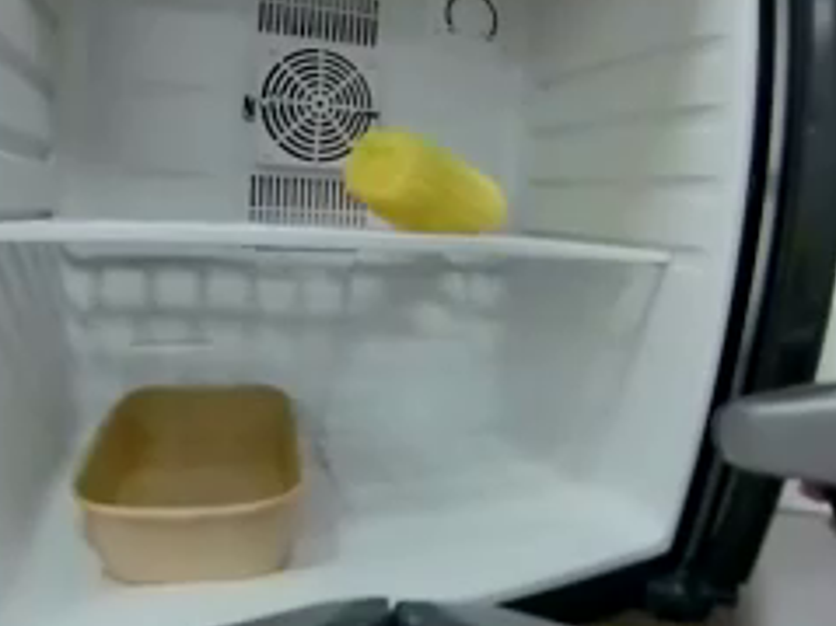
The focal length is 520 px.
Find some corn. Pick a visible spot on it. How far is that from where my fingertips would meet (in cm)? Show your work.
Where the fingertips would meet: at (411, 578), depth ≈ 11.0 cm
Corn: at (424, 180), depth ≈ 25.1 cm
Ahead = object depth - fingertip depth = 25.1 - 11.0 = 14.1 cm
Right of the fingertips ≈ 1.6 cm
Down from the fingertips ≈ -13.0 cm
Straight-line distance = √(ahead² + right² + down²) = √(14.1² + 1.6² + (-13.0)²) = 19.2 cm
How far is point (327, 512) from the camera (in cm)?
32.7
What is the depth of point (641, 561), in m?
0.300
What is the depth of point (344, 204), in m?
0.397
